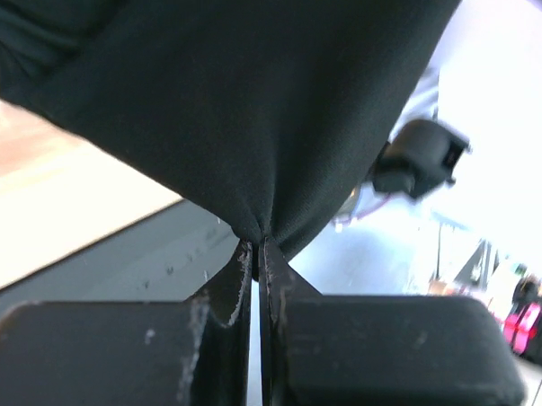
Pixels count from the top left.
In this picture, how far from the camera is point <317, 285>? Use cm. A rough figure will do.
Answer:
Looks like 53 centimetres.
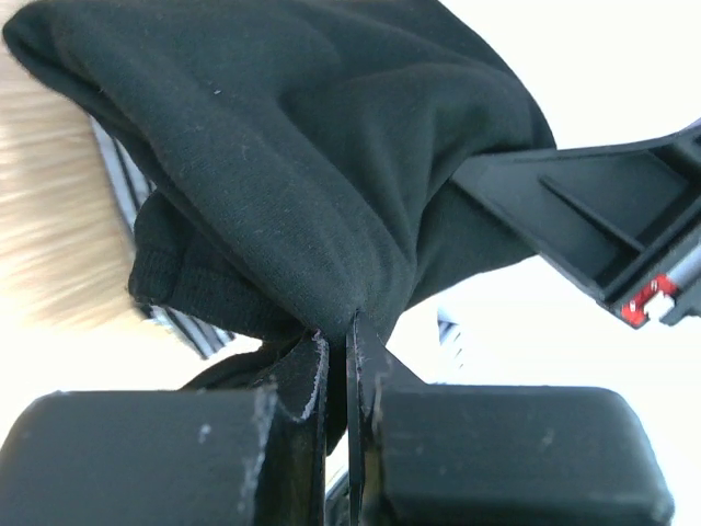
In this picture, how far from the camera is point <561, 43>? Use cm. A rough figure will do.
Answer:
Looks like 43 centimetres.
